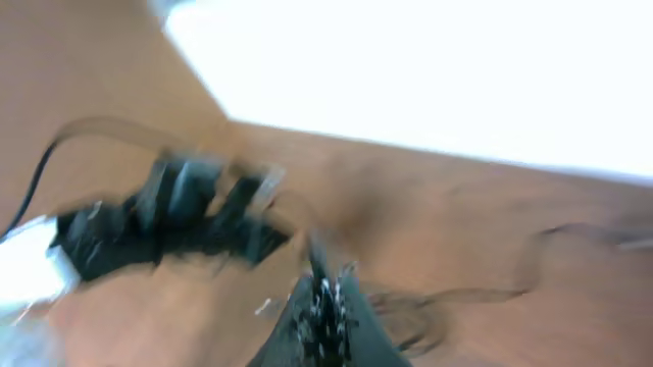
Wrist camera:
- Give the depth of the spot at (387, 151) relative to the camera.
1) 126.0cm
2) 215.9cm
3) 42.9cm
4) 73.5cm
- 4)
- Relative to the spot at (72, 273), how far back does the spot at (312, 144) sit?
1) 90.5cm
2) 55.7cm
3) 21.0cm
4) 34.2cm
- 2)
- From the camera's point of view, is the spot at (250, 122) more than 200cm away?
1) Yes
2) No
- 2)
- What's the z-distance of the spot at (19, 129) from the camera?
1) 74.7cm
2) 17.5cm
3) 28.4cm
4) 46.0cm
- 1)
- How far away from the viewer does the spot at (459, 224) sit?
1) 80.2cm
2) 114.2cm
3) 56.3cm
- 3)
